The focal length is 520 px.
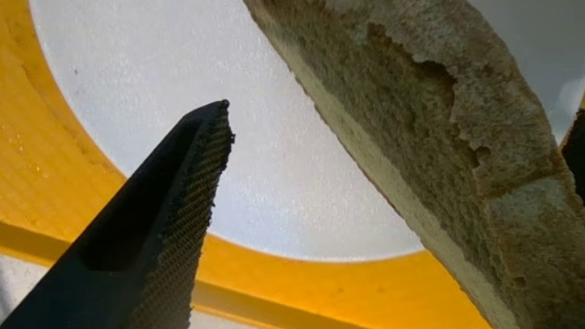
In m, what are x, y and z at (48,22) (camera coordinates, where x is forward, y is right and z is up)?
(0.196, -0.088, 0.051)

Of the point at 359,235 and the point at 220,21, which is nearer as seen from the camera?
the point at 220,21

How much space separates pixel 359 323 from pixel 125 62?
0.192m

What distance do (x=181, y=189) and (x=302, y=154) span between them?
0.375ft

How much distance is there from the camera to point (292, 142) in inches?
8.14

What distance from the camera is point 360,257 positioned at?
0.781 feet

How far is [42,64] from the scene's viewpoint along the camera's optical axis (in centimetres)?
23.6

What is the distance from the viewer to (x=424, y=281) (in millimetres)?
271

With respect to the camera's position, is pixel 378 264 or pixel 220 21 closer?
pixel 220 21

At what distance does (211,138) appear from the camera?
11.6 cm

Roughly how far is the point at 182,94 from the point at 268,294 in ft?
0.466

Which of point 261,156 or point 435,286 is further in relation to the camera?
point 435,286

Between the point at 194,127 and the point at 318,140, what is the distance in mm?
94

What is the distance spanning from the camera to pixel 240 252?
283mm

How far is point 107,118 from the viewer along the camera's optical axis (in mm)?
218

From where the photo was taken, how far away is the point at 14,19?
0.226 meters

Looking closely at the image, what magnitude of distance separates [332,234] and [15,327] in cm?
17.1

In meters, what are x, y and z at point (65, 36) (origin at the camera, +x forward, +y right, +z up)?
(0.198, -0.082, 0.047)

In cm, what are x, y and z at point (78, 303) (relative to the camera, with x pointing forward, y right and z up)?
(7.4, -2.9, -1.9)

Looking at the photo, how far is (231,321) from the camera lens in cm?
29.7
